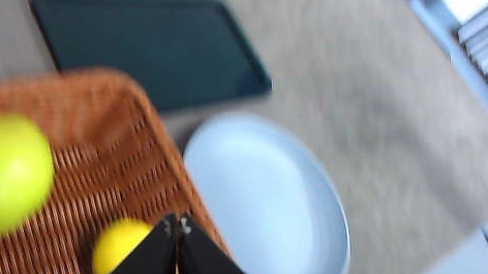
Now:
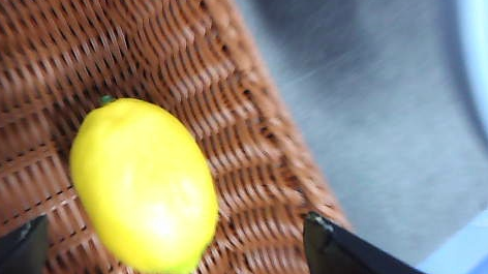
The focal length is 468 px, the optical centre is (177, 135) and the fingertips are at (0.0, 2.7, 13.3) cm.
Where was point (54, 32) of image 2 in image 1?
[80, 189]
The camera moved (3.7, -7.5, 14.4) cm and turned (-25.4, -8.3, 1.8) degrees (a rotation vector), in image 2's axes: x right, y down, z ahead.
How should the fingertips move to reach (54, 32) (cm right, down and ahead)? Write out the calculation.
In image 1: (80, 189)
Lens distortion: small
Without the rotation = (80, 189) rotated by (25.4, 8.3, -1.8) degrees = (146, -22)
Shift in x = 146 − 54 = 92 px
Pixels from centre = 146 − 177 = -31 px
Depth = (focal length × move right − pixels from centre × move ahead) / shift = (468 × 3.7 − (-31) × 14.4) / 92 = (1731.6 − (-446.4)) / 92 = 2178 / 92 = 23.7 cm
Right of the camera = (x − centre x) × depth / focal length = (54 − 177) × 23.7 / 468 = -6.2 cm
Down from the camera = (y − centre y) × depth / focal length = (32 − 135) × 23.7 / 468 = -5.2 cm
From the fingertips = (right, down, depth) − fingertips = (-6.2, -5.2, 23.7) − (0.0, 2.7, 13.3) = (-6.2, -7.9, 10.4) cm
Would closing now pinch that exact spot? no
